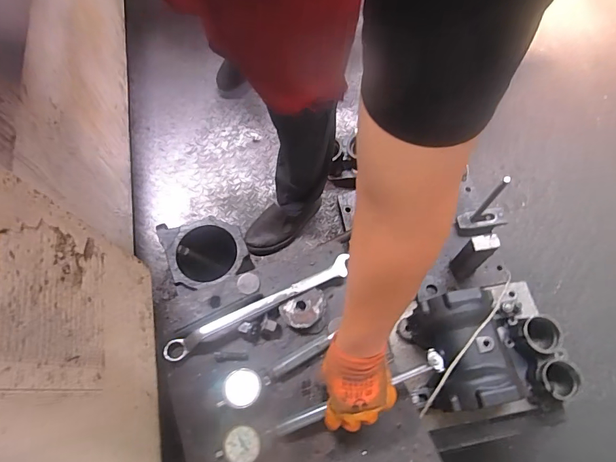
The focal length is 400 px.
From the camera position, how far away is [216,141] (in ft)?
4.21

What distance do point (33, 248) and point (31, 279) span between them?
32 millimetres

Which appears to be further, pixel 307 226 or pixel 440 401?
pixel 307 226

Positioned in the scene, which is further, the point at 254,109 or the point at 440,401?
the point at 254,109

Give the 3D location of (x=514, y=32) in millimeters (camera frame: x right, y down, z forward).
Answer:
(115, -111, 223)

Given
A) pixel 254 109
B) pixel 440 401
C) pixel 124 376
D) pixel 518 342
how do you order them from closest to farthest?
pixel 124 376
pixel 440 401
pixel 518 342
pixel 254 109

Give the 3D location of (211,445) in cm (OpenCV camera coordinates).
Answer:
(-14.2, 31.7, 58.9)

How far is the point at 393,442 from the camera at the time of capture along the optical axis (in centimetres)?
59.4

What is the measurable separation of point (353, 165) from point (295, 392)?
72.4 cm

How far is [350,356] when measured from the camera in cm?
49.4

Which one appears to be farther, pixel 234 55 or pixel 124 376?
pixel 234 55

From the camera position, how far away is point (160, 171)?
1.23m

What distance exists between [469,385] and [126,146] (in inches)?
41.32

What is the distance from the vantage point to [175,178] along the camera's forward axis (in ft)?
4.04

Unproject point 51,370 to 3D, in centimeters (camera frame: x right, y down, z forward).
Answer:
(-23.8, 12.9, 37.1)

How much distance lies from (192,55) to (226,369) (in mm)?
1162

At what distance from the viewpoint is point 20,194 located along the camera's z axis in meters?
0.38

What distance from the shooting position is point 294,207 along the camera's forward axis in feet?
3.50

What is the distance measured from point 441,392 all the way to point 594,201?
1253mm

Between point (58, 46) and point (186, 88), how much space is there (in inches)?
22.42

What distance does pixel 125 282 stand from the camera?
1.833ft

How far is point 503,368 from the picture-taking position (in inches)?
32.28

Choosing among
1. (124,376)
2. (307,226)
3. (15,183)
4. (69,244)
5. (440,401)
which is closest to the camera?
(15,183)
